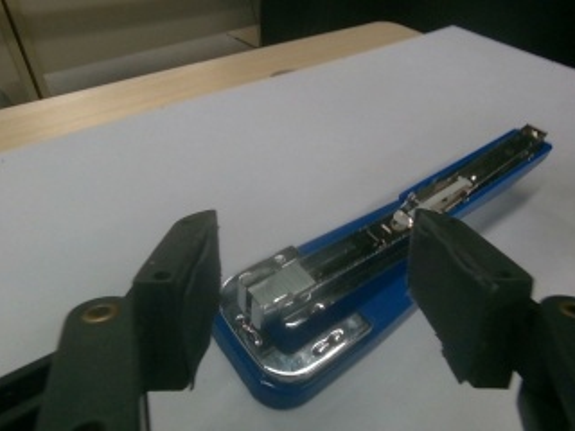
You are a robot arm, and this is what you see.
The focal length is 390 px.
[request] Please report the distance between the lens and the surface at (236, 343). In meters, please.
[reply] 0.153
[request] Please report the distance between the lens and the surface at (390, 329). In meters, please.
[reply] 0.170
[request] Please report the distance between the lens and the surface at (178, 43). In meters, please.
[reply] 1.455
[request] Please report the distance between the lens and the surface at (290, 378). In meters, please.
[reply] 0.141
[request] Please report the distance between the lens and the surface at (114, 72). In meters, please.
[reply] 1.342
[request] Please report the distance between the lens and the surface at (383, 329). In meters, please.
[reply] 0.164
